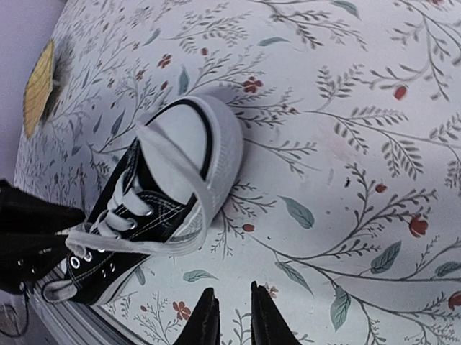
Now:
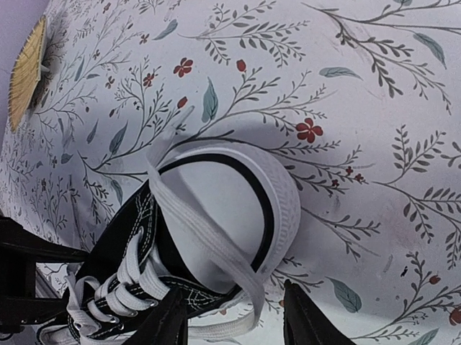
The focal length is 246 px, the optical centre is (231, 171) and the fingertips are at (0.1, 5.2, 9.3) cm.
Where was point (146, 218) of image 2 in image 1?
[132, 158]
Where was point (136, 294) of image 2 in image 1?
[120, 213]
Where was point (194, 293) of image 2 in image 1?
[162, 206]
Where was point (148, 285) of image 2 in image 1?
[129, 204]
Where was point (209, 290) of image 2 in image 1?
[172, 200]
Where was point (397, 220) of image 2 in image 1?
[330, 138]
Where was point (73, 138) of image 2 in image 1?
[82, 132]
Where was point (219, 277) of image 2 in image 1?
[181, 189]
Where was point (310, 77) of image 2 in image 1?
[252, 49]
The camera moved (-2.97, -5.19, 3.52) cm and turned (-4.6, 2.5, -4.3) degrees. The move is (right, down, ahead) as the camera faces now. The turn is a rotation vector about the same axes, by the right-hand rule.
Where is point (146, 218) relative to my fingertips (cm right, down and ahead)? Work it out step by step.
In image 1: (132, 158)
Lens distortion: small
Corrected for the turn = (132, 158) rotated by (4.6, -2.5, 4.3) degrees = (120, 130)
Parallax in y = 130 - 218 = -88 px
Pixels from centre = 130 - 171 = -41 px
Depth = (focal length · move down - pixels from centre · move ahead) / parallax = (246 · (-5.19) - (-41) · 3.52) / (-88) = (-1276.74 - (-144.32)) / (-88) = -1132.42 / (-88) = 12.9 cm
Right of the camera ≈ -4.7 cm
Down from the camera ≈ 2.6 cm
From the fingertips = (right, down, depth) - fingertips = (-4.7, 2.6, 12.9) - (0.1, 5.2, 9.3) = (-4.8, -2.6, 3.6) cm
Would closing now pinch that exact spot? no
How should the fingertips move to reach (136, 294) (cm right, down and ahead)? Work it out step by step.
In image 1: (120, 213)
Lens distortion: too large to triangulate
Estimated depth ≈ 11.0 cm
Right of the camera ≈ -4.9 cm
Down from the camera ≈ 6.4 cm
From the fingertips = (right, down, depth) - fingertips = (-4.9, 6.4, 11.0) - (0.1, 5.2, 9.3) = (-5.0, 1.2, 1.7) cm
Would closing now pinch that exact spot? no
